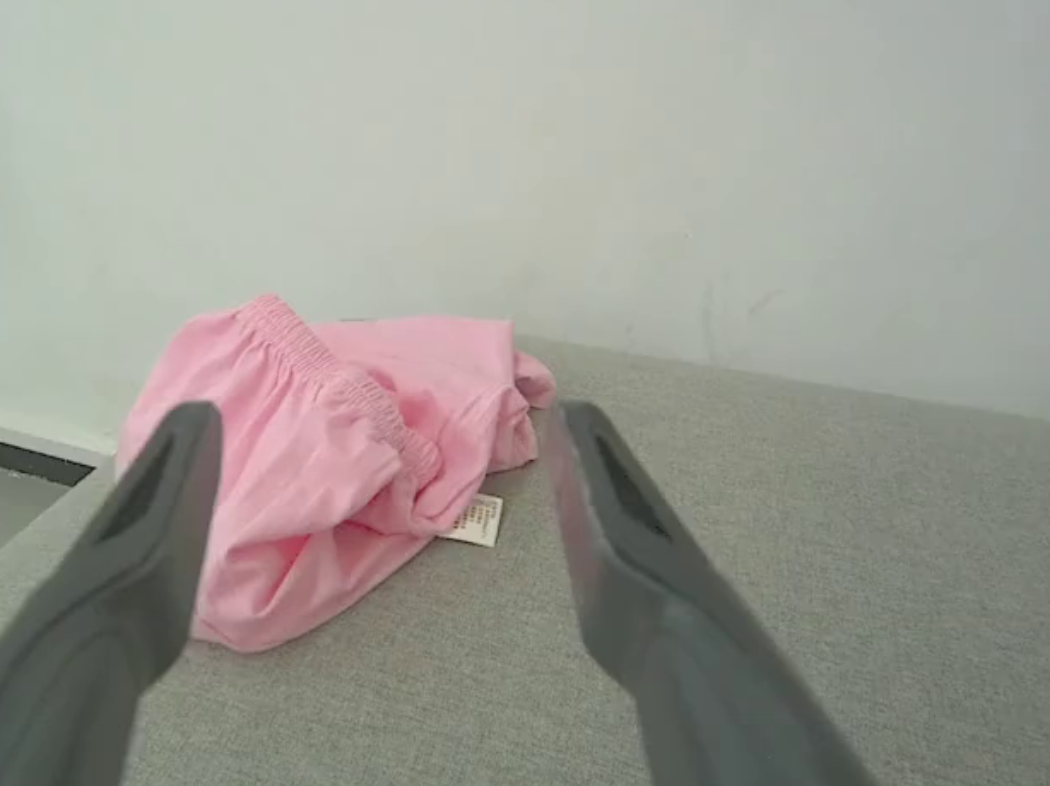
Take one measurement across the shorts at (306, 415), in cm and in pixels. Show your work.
True size ≈ 12.8 cm
Opposite edges: (229, 310), (411, 557)
Size in the image = √((411 - 229)² + (557 - 310)²) = 307 px
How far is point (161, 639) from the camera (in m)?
0.081
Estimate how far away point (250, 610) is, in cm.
28.4
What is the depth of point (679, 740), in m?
0.066
